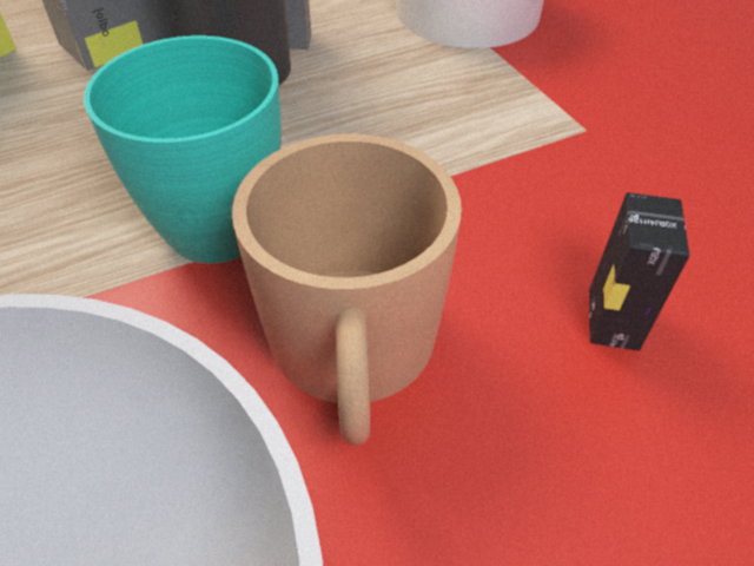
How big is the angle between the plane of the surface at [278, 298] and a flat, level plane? 88 degrees
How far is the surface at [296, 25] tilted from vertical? 0 degrees
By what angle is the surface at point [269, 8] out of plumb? 0 degrees
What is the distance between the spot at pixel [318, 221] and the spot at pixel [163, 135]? 0.098 m
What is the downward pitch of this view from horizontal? 49 degrees
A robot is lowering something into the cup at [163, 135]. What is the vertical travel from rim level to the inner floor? 0.078 m
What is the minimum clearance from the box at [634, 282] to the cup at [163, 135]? 0.145 m
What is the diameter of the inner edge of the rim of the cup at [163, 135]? 0.074 m
